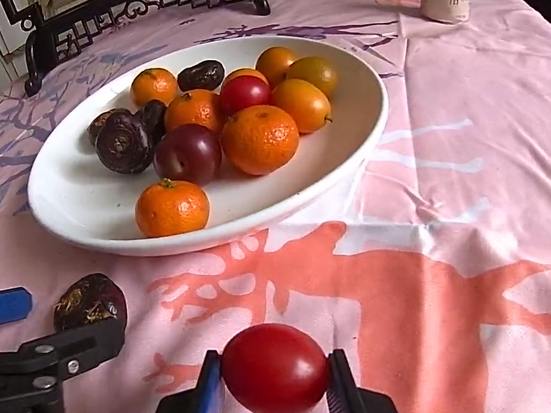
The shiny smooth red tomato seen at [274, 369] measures 3.1 cm across.
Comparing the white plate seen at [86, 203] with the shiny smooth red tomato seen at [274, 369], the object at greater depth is the white plate.
